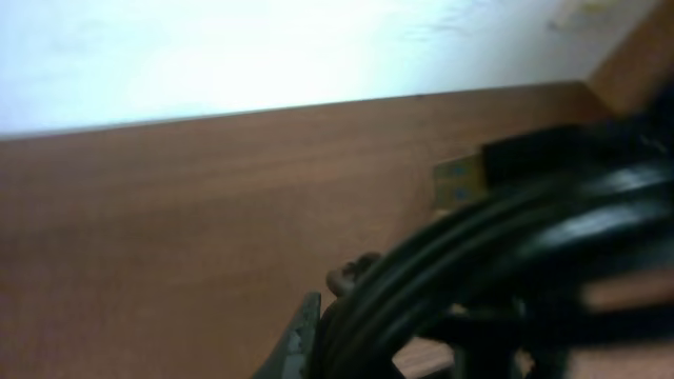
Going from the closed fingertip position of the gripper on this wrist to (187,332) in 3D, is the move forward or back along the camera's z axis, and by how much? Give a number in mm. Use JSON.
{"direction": "forward", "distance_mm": 256}

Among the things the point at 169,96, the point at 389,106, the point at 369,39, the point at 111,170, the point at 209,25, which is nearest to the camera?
the point at 209,25

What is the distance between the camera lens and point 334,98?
0.58m

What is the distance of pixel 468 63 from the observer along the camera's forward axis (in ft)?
2.03

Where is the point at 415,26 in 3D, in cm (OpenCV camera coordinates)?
(11.8, -24.8, 51.6)

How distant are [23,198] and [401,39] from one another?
0.55m

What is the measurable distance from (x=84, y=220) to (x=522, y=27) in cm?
72.3

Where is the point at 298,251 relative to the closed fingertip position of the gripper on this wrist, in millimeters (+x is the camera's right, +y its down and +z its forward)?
(-48, 42, 330)

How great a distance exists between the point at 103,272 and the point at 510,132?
26.02 inches

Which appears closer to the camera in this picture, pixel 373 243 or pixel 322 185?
pixel 373 243

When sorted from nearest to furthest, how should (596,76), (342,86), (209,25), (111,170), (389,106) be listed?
1. (209,25)
2. (111,170)
3. (342,86)
4. (389,106)
5. (596,76)

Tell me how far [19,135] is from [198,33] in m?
0.28

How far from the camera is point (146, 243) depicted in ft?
1.30

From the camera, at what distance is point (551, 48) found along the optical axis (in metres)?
0.66

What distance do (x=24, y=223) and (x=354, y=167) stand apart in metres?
0.41

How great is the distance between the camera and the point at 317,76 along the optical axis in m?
0.53

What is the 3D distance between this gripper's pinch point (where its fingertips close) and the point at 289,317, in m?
0.31

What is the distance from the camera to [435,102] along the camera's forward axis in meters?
0.64

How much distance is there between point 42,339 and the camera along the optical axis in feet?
1.07

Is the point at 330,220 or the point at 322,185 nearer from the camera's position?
the point at 330,220

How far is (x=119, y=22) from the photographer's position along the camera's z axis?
381 millimetres

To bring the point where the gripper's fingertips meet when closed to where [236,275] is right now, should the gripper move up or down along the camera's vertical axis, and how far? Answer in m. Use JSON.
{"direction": "down", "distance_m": 0.065}

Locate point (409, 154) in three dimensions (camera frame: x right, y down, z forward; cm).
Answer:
(11.5, -5.8, 55.3)

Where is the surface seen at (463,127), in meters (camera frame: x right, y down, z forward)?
(0.227, -0.112, 0.615)

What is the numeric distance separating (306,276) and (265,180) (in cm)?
14.9

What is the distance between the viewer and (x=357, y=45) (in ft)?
1.68

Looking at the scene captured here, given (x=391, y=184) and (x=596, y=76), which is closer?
(x=391, y=184)
